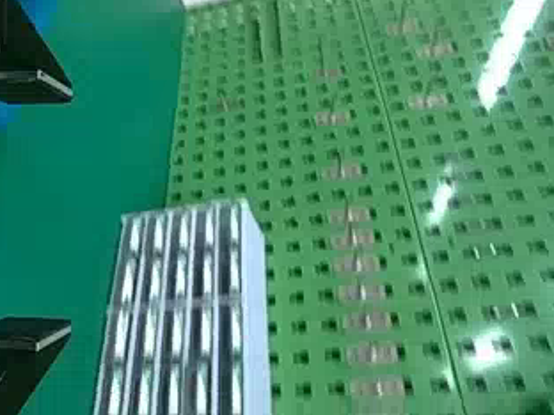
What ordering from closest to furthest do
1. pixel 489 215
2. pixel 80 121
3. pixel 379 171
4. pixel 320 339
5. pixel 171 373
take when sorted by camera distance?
pixel 171 373
pixel 80 121
pixel 320 339
pixel 489 215
pixel 379 171

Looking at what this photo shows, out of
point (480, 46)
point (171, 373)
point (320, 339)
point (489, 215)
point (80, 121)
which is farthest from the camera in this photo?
point (480, 46)

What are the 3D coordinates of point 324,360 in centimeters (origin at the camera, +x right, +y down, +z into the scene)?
(7.4, 24.7, 62.2)

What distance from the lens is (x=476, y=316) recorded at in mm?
619

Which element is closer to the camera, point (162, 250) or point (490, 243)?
point (162, 250)

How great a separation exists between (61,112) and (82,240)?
0.188 meters

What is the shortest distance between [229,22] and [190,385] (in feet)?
3.290

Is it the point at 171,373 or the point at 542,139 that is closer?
the point at 171,373

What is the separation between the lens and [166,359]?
0.510 metres

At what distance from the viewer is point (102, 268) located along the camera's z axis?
1.862ft

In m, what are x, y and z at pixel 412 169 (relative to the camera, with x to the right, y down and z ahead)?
(0.260, -0.074, 0.767)

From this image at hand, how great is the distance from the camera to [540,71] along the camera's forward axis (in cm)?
82.8

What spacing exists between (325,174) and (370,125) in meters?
0.153

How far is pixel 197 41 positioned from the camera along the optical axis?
43.39 inches

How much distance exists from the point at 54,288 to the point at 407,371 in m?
0.521

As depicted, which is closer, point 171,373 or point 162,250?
point 171,373

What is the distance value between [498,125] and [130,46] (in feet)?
2.470

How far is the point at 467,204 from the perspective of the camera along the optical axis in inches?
28.05

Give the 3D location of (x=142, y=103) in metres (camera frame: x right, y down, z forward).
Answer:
(-0.285, -0.221, 0.793)

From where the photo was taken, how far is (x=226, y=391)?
0.479 metres

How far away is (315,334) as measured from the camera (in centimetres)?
64.5

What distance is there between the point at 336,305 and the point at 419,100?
0.482 meters

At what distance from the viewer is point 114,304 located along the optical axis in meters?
0.558
